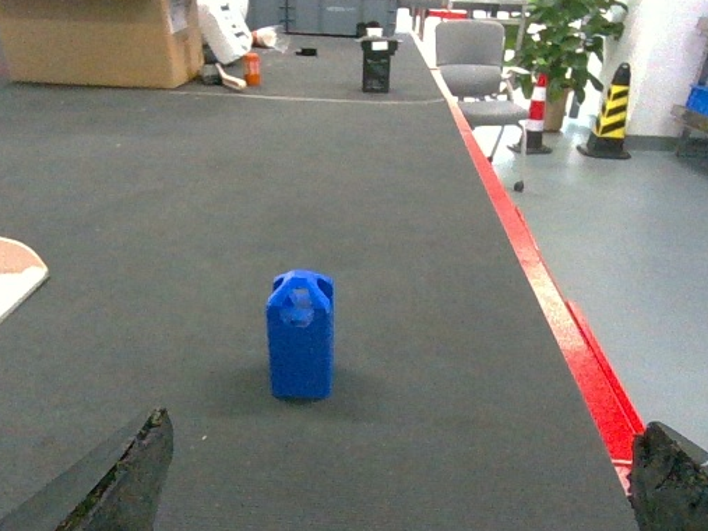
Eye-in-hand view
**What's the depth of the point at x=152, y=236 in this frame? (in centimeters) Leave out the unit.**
69.2

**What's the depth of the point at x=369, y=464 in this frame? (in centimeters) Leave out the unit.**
36.4

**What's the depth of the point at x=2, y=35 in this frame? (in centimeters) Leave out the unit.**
147.7

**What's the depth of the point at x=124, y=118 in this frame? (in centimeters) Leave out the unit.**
121.7

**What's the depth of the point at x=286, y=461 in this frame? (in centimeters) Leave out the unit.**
36.4

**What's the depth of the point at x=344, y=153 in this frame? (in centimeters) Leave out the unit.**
104.6

